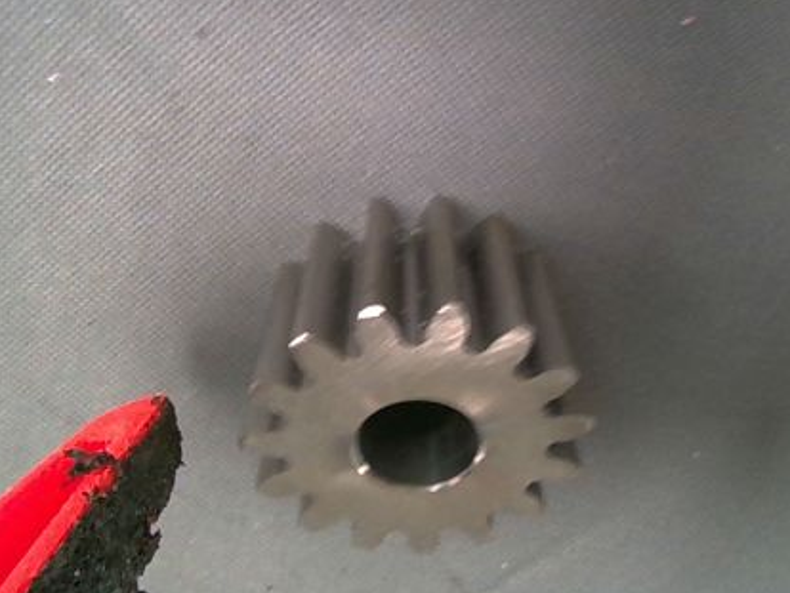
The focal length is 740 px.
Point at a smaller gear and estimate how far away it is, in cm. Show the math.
Location: (418, 376)
Endpoints: (251, 423), (562, 325)
Size in pixels = sqrt((562 - 251)**2 + (423 - 325)**2) = 326 px
Actual size ~ 3.9 cm
Depth = focal length * actual size / size in pixels = 740 * 3.9 / 326 = 8.9 cm
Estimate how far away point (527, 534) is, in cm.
13.5
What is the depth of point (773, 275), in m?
0.11
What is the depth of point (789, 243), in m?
0.10
